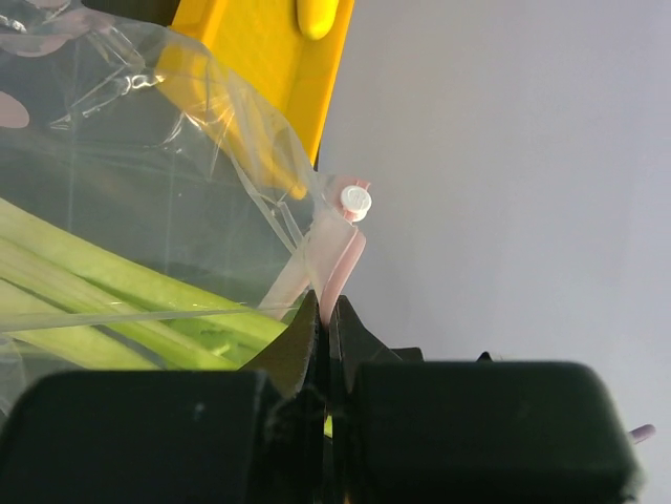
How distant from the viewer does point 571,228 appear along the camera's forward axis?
63.2 cm

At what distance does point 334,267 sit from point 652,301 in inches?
25.98

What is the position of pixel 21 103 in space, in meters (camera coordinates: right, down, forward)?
(-0.220, -0.105, 0.284)

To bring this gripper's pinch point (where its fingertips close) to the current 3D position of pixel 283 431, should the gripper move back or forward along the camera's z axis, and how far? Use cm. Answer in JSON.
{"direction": "back", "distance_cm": 10.1}

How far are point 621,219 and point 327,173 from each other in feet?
1.58

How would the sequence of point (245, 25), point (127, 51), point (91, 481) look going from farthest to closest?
point (245, 25)
point (127, 51)
point (91, 481)

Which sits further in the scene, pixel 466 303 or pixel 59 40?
pixel 466 303

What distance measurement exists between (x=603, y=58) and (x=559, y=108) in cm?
9.0

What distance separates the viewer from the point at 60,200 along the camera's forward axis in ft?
1.00

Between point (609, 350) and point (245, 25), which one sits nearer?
point (245, 25)

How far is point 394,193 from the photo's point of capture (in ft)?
2.39

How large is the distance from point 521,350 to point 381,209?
0.33m

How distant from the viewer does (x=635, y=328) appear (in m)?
0.61

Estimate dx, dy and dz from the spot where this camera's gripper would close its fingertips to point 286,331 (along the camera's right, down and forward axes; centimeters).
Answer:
(-1.0, 0.2, -4.0)

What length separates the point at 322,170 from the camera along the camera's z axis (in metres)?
0.77

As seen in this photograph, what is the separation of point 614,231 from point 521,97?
252 mm

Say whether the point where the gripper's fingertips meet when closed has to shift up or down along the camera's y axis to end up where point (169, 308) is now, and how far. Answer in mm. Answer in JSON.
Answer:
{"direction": "down", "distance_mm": 23}

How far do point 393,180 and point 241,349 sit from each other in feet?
1.60

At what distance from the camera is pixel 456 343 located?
0.70 metres

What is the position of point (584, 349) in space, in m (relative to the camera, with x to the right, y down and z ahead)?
(0.384, 0.147, 0.631)

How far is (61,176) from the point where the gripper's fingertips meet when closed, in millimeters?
270

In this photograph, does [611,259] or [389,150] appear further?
[389,150]

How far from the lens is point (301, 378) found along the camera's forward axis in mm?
78

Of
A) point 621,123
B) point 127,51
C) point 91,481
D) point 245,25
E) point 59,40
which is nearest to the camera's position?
point 91,481

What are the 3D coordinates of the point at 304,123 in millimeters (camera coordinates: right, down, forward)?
(-45, -182, 572)

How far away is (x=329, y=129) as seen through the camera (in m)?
0.76

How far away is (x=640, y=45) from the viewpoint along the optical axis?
595 mm
